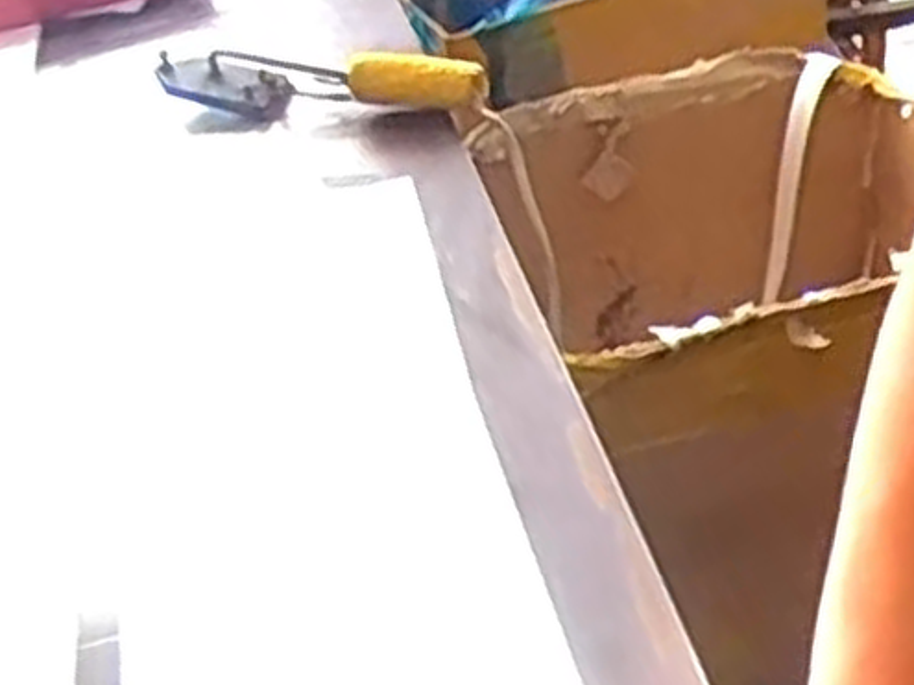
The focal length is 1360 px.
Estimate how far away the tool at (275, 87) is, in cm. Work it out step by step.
Opposite edges: (160, 85), (489, 89)
Actual size across the view ~ 25.4 cm
Apparent size = sqrt((489 - 160)**2 + (89 - 85)**2) = 329 px
Distance = focal length * actual size / apparent size = 1360 * 25.4 / 329 = 105.0 cm
